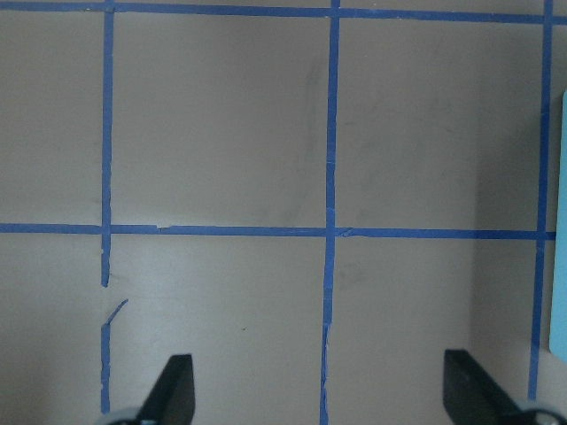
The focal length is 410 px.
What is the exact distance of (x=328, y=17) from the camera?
0.446m

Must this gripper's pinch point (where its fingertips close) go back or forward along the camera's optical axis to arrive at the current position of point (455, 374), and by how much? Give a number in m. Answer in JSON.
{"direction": "back", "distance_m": 0.025}

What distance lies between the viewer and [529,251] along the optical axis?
46.2 centimetres

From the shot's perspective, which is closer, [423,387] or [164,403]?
[164,403]

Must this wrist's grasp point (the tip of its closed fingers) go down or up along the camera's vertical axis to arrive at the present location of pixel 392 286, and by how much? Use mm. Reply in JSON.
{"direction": "down", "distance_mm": 26}

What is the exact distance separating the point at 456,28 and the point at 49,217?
0.494 meters

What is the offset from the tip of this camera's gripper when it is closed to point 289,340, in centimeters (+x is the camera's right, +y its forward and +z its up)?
(-1.0, 30.2, -8.7)

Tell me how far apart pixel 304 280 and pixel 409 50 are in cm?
27.9

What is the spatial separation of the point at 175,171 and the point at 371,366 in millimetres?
310

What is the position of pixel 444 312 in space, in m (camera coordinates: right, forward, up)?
(0.176, 0.464, -0.117)

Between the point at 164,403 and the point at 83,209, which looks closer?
the point at 164,403

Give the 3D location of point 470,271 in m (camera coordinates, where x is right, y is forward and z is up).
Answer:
(0.205, 0.462, -0.070)

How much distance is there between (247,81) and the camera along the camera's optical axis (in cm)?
44.7

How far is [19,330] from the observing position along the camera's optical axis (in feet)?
1.490

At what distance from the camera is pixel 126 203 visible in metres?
0.450

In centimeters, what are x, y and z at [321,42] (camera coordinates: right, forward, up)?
(3.5, 44.7, 18.2)

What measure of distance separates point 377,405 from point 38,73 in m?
0.526

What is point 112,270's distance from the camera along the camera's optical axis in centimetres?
45.3

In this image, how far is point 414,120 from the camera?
1.487 ft

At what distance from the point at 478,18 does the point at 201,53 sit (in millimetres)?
307

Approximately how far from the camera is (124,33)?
0.442 m

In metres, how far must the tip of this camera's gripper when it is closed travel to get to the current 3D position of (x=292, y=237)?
0.298

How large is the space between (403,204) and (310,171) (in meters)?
0.110

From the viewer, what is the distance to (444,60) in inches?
17.75
